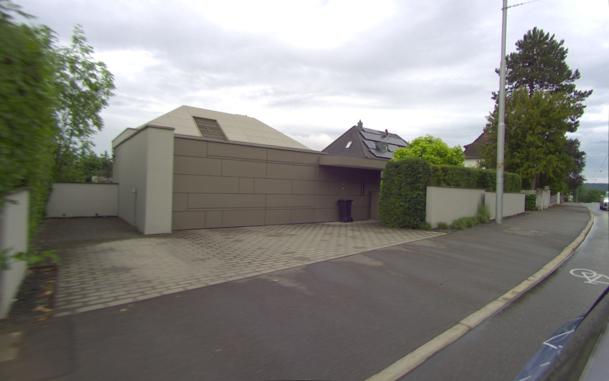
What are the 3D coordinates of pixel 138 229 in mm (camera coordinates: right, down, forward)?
(-4706, 1187, 9155)

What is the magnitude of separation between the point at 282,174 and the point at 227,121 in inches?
772

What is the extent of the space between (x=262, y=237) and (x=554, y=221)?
1280 cm

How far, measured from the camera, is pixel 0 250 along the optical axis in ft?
10.3

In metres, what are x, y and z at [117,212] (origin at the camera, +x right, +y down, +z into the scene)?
(-7.51, 1.02, 12.90)

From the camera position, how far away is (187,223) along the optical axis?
30.9ft

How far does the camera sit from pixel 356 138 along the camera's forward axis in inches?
1542

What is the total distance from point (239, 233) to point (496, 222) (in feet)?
31.9

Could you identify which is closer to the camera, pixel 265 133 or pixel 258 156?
pixel 258 156

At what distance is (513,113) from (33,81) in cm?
3516

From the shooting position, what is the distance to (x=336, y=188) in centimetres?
1306

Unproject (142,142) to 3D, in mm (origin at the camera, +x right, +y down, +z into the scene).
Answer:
(-4486, -1228, 8953)

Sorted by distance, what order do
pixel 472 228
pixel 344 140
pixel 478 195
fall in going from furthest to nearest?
1. pixel 344 140
2. pixel 478 195
3. pixel 472 228

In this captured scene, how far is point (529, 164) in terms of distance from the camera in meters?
25.5

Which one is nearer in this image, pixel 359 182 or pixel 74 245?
pixel 74 245

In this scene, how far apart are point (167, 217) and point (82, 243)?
2.11 m

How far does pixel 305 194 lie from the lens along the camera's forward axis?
12065 mm

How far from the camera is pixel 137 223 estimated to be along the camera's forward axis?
9405 mm

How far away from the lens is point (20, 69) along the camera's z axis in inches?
129

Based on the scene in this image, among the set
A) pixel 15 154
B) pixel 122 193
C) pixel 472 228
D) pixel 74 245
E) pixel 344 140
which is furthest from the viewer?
pixel 344 140

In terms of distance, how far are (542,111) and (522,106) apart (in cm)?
149

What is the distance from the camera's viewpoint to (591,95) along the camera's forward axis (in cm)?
2932

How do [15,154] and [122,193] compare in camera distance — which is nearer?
[15,154]
